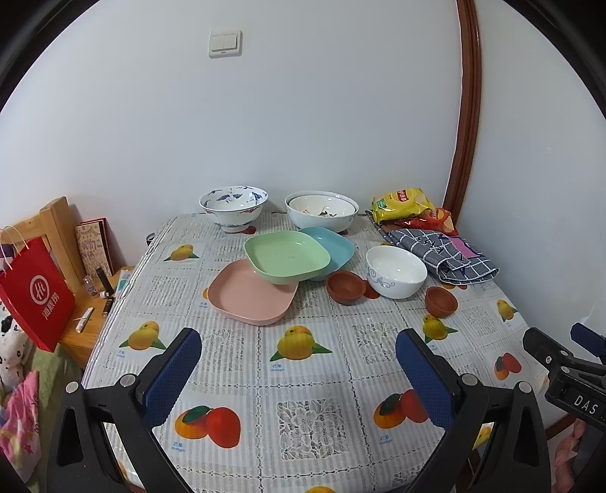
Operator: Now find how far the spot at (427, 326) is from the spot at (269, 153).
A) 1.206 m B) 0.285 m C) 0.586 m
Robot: C)
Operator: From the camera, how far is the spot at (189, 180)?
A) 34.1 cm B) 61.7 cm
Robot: B)
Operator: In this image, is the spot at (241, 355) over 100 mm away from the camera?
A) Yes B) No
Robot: A)
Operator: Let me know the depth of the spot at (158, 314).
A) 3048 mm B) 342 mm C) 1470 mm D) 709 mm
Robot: B)
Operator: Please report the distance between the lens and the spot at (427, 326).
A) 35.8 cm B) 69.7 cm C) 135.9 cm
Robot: A)
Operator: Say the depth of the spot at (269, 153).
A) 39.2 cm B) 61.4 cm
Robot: B)
